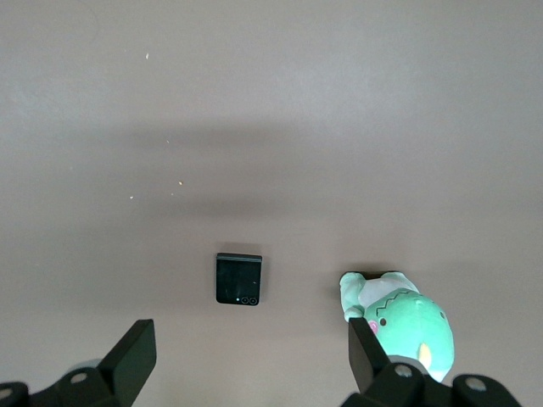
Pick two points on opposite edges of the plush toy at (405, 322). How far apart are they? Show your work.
Actual size ~ 19.0 cm
Edges: (346, 273), (452, 361)
Apparent size = sqrt((452 - 346)**2 + (361 - 273)**2) = 138 px
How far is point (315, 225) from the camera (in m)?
0.51
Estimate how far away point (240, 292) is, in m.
0.53
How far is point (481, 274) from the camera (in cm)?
52.1
